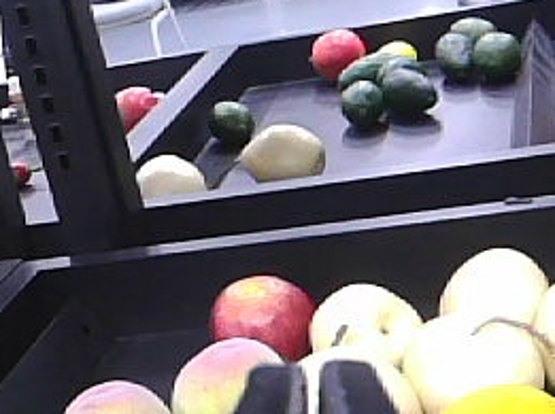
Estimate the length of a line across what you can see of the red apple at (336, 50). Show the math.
Physical span ≈ 7.8 cm
Endpoints: (315, 70), (354, 34)
Span in pixels = √((354 − 315)² + (70 − 34)²) = 53 px
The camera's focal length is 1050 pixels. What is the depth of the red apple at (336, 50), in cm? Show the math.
Depth = focal length × physical span ÷ span in pixels = 1050 × 7.8 ÷ 53 = 154.5 cm
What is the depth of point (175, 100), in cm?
134.1
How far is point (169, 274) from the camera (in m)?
0.856
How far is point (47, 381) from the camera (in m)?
0.804
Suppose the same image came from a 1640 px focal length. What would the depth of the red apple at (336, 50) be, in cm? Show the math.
Depth = focal length × physical span ÷ span in pixels = 1640 × 7.8 ÷ 53 = 241.4 cm
